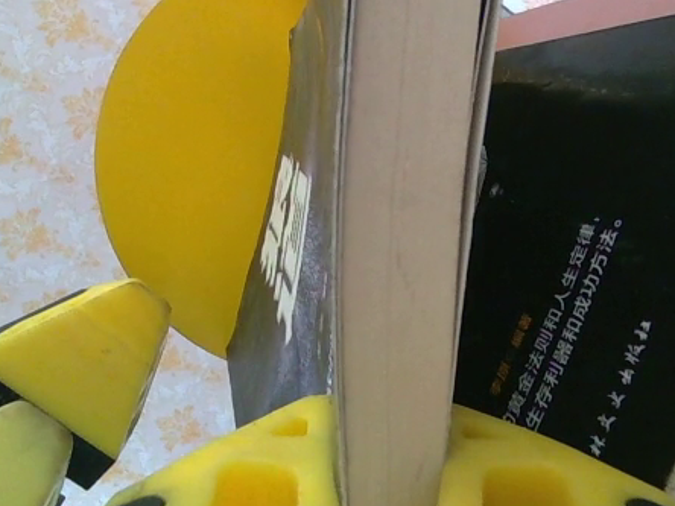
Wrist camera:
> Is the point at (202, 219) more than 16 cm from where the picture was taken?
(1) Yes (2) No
(1) Yes
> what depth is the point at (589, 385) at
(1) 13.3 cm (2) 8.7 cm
(2) 8.7 cm
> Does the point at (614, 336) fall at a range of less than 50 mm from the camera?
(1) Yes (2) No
(2) No
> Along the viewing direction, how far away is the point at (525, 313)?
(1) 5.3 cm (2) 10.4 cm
(2) 10.4 cm
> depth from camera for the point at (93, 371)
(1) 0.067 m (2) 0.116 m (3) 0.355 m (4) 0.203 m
(4) 0.203 m
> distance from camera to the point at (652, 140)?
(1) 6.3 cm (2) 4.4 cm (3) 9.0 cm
(3) 9.0 cm
